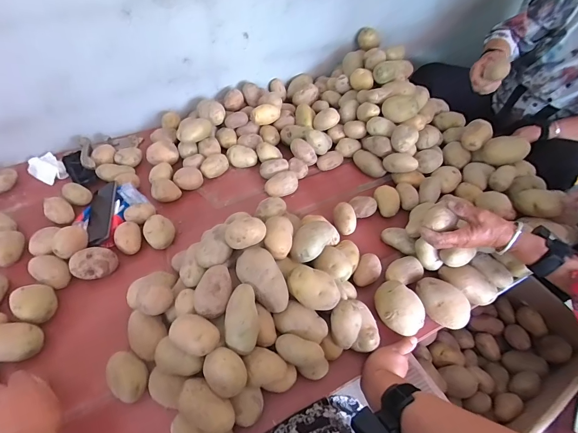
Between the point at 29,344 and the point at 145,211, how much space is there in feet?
0.933

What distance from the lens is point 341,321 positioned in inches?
19.66

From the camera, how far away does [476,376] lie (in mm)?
745

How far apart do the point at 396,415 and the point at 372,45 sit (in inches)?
37.35

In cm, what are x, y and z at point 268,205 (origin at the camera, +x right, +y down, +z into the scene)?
(-4.1, -2.2, 63.2)

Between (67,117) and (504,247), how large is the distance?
935 millimetres

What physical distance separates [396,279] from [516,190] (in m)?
0.360

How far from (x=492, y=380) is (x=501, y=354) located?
8.5 cm

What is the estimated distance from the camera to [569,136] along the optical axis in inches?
34.69

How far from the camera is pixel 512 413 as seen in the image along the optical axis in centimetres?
69.0

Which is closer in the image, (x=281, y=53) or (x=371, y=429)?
(x=371, y=429)

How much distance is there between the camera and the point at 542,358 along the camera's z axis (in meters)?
0.751

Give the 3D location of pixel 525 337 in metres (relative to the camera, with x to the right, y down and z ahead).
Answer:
(0.575, 0.294, 0.786)

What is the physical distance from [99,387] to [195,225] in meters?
0.324

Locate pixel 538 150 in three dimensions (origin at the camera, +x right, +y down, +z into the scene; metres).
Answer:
(0.759, -0.202, 0.983)

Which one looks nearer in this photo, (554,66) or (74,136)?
(74,136)

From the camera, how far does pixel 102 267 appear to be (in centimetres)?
58.1

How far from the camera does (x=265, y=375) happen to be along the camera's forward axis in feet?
1.469

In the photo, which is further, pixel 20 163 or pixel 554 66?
pixel 554 66

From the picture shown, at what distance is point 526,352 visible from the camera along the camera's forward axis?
0.774 m

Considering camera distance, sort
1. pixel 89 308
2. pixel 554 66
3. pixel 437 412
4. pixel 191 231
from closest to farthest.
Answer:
pixel 437 412
pixel 89 308
pixel 191 231
pixel 554 66

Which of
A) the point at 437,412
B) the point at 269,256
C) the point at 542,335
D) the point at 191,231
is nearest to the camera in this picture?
the point at 437,412

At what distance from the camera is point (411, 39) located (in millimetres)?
1107
